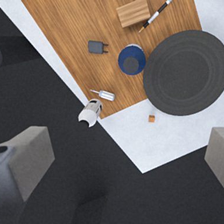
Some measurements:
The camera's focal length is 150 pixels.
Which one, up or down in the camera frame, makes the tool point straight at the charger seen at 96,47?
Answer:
Looks like up.
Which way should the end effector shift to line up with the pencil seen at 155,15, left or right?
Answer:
Pretty sure it's right.
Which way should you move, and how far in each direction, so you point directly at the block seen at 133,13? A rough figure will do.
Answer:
I'd say 1 centimetre to the right and 12 centimetres up.
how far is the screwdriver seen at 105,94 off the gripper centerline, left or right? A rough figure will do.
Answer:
8 centimetres to the left.
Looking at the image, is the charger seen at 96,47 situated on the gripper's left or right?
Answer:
Left!
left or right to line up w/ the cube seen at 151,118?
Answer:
That's right.
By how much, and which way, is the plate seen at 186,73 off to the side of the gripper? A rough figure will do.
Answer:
Maybe 17 centimetres to the right.
